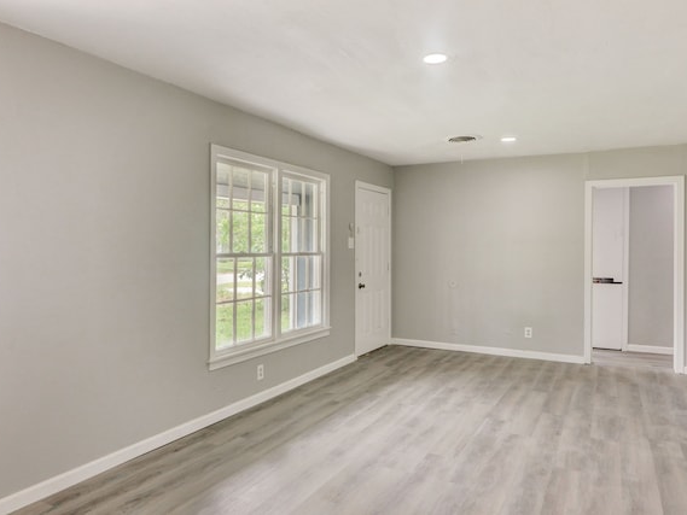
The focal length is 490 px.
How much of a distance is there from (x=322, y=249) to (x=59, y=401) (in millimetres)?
2924

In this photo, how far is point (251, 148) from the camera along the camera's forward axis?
4110 millimetres

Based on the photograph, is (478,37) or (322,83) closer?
(478,37)

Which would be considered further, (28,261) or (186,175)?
(186,175)

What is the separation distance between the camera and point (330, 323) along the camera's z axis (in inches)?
207

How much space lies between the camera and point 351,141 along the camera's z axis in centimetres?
519

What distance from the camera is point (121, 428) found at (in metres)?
3.03

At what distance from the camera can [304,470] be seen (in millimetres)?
2950

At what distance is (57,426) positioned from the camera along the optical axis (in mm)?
2680

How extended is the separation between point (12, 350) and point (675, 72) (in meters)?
4.12

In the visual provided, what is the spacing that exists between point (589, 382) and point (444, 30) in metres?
3.95

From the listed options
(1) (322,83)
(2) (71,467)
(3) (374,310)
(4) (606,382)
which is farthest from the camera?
(3) (374,310)

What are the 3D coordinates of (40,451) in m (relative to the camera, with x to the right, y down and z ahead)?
(-1.59, 1.02, 2.60)

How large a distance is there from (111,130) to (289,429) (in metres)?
2.35

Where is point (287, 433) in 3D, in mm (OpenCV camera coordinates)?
(-399, 1268, 3538)

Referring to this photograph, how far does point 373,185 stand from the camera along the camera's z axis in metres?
6.22

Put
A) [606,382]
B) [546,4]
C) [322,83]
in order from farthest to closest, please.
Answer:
[606,382], [322,83], [546,4]

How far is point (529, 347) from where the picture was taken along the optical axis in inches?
236

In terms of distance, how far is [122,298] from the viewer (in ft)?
9.95

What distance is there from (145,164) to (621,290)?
614cm

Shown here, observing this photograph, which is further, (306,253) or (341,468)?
(306,253)

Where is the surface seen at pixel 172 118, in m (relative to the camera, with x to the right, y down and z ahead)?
(-1.17, -0.95, 3.37)

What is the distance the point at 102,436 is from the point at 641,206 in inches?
262
